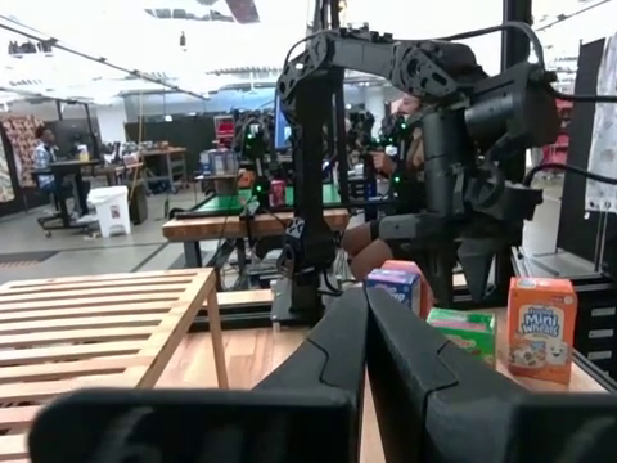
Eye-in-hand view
> is the spot at (93, 174) closer than 300 cm to the camera
No.
> Pick the farther one: the spot at (201, 341) or the person at (45, 152).
The person at (45, 152).
> Depth of the spot at (198, 378) from the viewer?
59.3 cm.
> Can you tell how far the spot at (21, 428) is from the camera?
25.7 cm.
